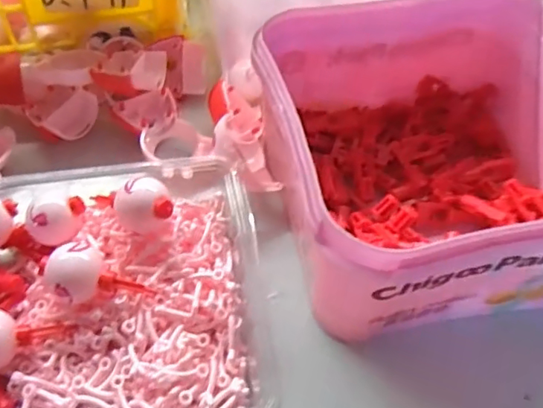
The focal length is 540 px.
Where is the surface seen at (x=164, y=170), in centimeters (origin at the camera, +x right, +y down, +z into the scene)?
(-7.7, -2.4, 37.6)

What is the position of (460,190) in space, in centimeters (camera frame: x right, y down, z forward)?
(12.7, -1.1, 38.9)

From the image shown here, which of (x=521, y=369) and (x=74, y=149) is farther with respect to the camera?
(x=74, y=149)

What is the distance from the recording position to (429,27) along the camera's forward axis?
0.388 m

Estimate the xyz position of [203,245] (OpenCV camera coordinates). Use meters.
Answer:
(-0.044, 0.025, 0.336)

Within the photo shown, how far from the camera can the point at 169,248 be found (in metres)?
0.321

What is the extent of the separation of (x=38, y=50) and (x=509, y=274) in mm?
393

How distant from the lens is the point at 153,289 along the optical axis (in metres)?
0.312

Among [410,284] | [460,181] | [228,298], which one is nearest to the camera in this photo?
[410,284]

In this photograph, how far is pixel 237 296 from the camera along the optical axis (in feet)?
1.036

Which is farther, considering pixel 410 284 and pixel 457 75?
pixel 457 75

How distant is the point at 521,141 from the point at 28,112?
369 mm

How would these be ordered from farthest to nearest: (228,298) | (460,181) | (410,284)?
(460,181) > (228,298) > (410,284)

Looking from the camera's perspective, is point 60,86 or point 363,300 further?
point 60,86

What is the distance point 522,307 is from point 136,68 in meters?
0.316

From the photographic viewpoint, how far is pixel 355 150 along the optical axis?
39.7cm

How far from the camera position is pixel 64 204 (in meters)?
0.328

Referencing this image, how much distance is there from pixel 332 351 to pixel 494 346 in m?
0.093

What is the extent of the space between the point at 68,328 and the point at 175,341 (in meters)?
0.065

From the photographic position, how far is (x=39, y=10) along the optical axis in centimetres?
40.7

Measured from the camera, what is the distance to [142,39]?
0.448 meters

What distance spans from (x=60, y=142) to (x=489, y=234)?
30.7cm

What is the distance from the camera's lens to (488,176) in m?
0.392
